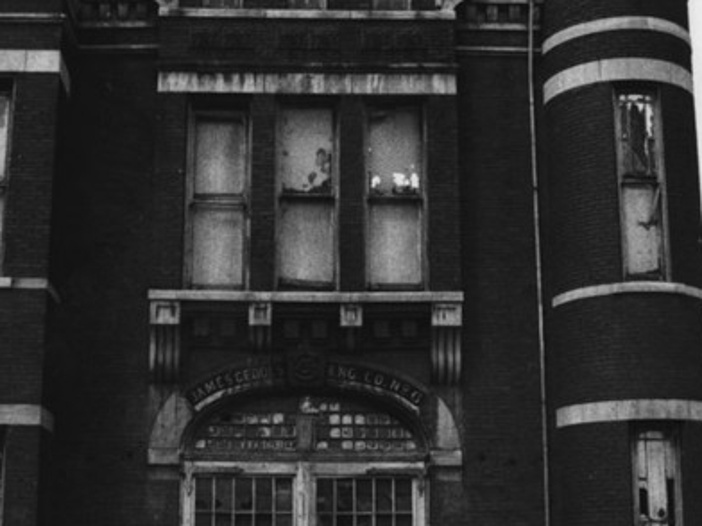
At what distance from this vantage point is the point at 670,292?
17516 millimetres

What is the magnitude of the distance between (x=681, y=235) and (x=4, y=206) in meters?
9.24

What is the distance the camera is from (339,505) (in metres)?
17.7

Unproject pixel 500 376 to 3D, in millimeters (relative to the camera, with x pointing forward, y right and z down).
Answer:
(18091, 2072, 1585)

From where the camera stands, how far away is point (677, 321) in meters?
17.5

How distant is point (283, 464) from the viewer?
58.3 ft

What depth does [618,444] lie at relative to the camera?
17.1 meters

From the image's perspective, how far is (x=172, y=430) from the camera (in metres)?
17.5

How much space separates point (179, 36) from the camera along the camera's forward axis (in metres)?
18.4

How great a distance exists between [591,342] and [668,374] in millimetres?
1064

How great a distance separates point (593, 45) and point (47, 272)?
820cm

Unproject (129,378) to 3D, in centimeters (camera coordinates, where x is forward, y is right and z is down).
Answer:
(1771, -308, 161)

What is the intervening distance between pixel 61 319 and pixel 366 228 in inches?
176

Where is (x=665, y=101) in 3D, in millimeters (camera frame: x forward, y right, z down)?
(18281, 4355, -2254)

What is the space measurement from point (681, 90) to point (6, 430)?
10404 millimetres

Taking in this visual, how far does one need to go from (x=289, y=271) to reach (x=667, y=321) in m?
5.15

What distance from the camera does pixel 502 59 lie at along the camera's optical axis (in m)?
19.1

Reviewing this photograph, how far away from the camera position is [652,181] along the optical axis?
18131 mm
